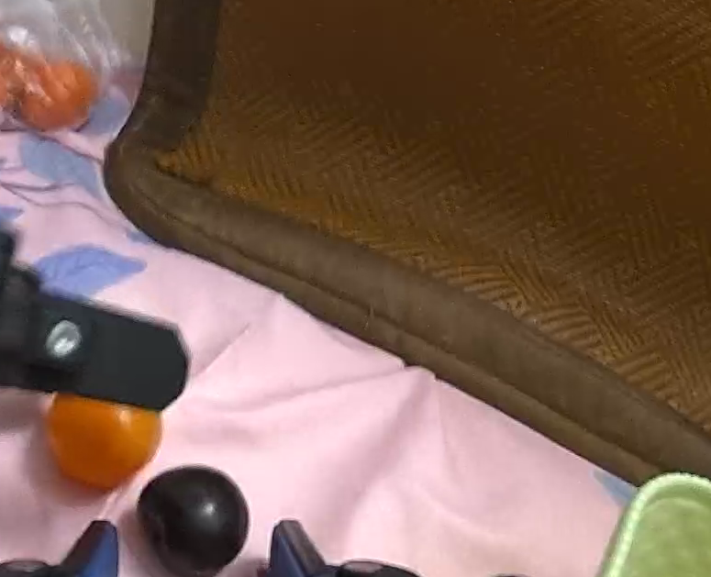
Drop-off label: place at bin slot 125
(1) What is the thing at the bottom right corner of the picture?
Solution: It is the rounded edge of a light green container, mostly out of view.
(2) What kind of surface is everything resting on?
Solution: A pink cloth with bluish leaf patterns
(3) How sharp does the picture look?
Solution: Somewhat soft and grainy
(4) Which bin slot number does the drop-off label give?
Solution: The drop-off label gives bin slot 125.
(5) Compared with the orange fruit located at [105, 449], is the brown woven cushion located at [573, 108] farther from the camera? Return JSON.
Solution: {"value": true}
